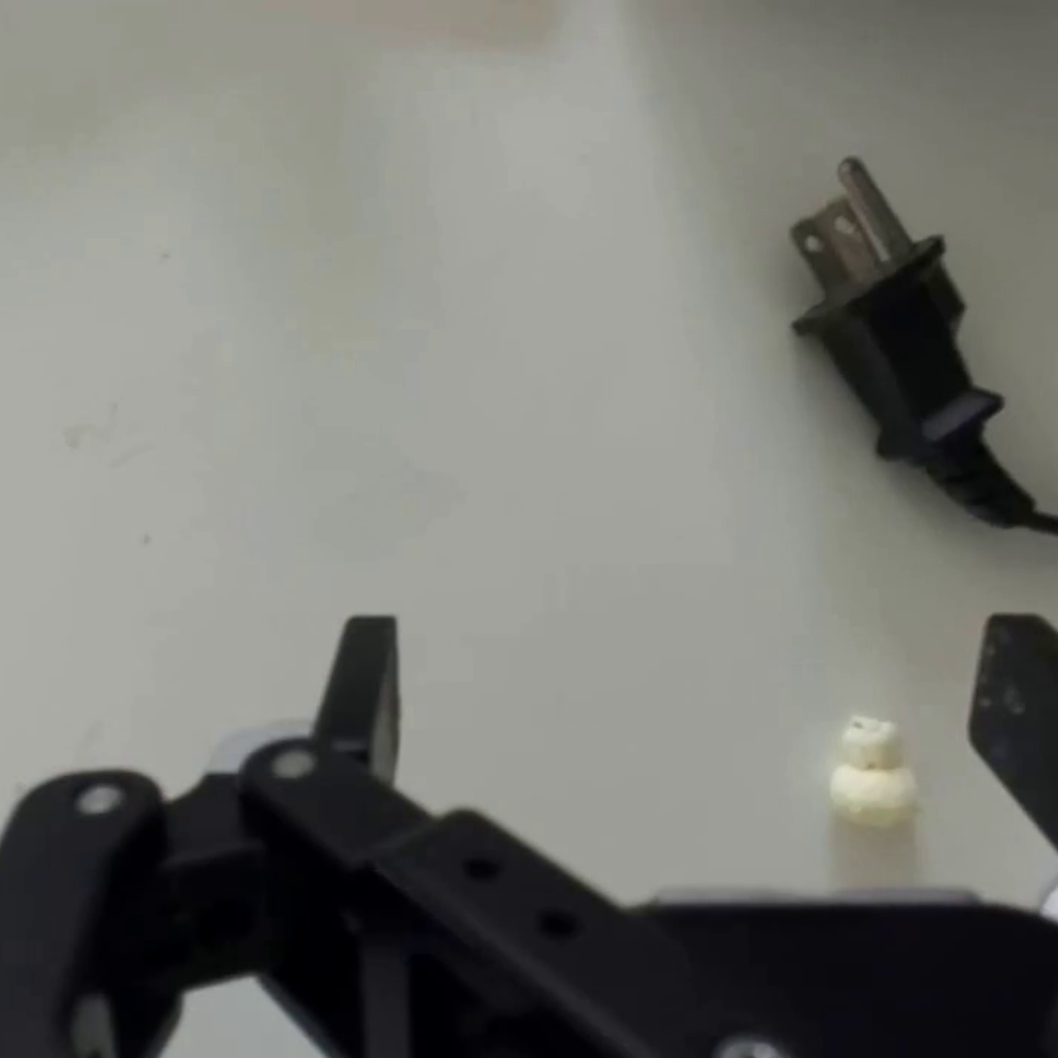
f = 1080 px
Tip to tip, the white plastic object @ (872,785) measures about 2cm.
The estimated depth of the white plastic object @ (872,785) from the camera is 22cm.
